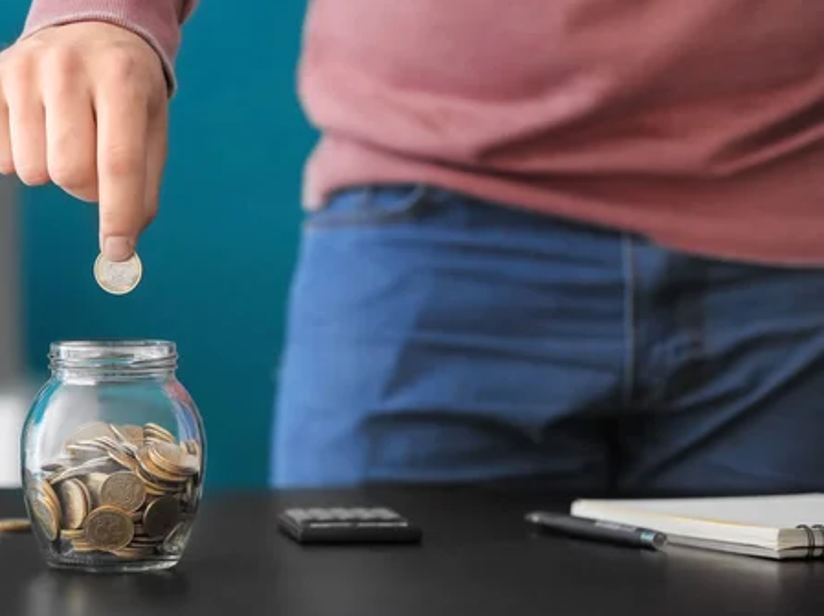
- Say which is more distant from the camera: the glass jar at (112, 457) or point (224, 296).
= point (224, 296)
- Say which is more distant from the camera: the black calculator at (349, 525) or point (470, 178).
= point (470, 178)
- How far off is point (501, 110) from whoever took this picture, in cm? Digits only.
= 135.6
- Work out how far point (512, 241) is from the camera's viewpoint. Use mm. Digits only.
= 1357
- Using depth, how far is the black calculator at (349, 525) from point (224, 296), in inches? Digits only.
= 80.1
